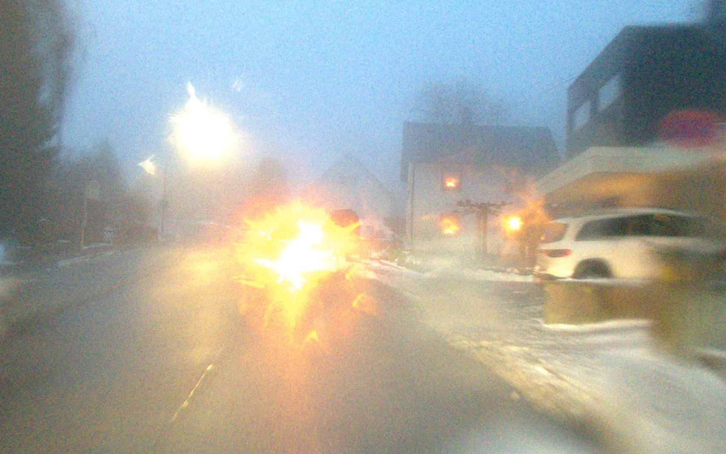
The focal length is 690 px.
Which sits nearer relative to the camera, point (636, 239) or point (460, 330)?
point (460, 330)

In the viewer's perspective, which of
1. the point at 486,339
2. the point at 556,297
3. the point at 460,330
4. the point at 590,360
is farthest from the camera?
the point at 556,297

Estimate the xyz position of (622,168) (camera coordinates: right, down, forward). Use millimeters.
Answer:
(5115, -1094, 13735)

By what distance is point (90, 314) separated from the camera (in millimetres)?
12428

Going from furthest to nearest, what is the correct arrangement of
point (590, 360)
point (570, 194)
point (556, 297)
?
point (570, 194), point (556, 297), point (590, 360)

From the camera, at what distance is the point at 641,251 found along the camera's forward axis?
12321 millimetres

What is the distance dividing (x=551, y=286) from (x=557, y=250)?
3.41ft

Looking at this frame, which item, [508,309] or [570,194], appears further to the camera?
[570,194]

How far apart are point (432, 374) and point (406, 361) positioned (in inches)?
35.3

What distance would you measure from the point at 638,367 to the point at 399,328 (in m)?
4.20

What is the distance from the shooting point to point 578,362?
799cm

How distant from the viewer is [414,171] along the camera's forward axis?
4231 cm

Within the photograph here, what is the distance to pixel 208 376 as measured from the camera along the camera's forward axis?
286 inches

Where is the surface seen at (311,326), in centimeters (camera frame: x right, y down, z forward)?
(-83, 154, 1129)

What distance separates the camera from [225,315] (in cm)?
1262

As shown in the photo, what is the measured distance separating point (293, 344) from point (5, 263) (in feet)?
55.0

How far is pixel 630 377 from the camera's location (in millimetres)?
7204

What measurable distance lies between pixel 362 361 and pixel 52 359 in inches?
148

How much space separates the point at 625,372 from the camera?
24.8 feet

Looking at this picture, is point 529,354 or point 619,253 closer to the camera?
point 529,354

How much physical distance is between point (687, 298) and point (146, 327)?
25.3 feet

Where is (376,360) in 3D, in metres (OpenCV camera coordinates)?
(0.17, 1.56, 8.49)

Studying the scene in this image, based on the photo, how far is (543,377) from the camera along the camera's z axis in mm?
7033
